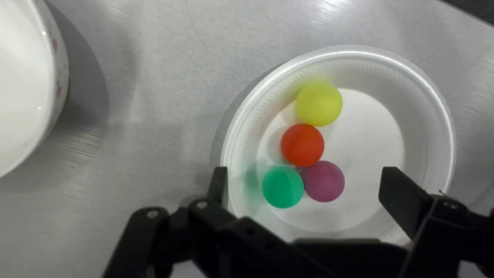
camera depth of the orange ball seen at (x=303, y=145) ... 25.1 cm.
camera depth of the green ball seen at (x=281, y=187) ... 25.7 cm.
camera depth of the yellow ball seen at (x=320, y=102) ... 24.2 cm.
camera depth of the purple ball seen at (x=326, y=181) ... 25.7 cm.
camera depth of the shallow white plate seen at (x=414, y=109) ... 26.6 cm.
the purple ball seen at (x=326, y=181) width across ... 3.9 cm.
